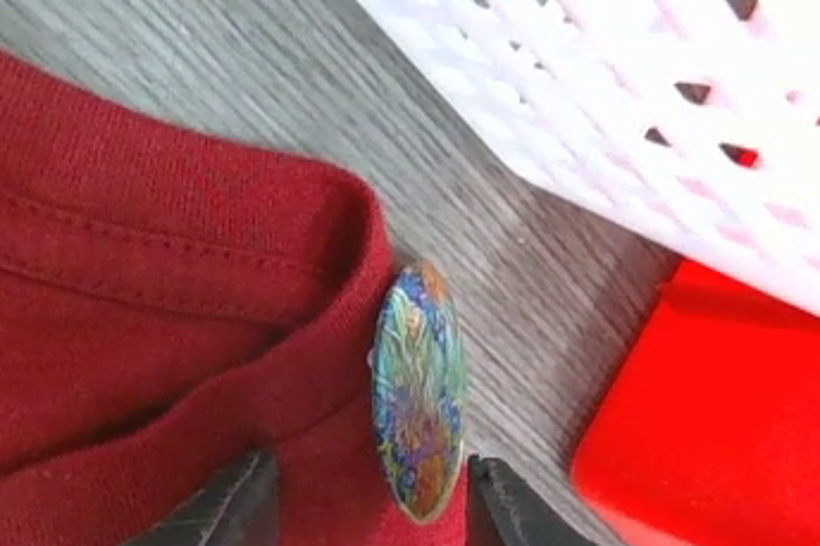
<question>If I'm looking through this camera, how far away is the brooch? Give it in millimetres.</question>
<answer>Its depth is about 150 mm.</answer>
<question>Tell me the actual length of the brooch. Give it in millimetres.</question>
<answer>Somewhere around 44 mm.</answer>
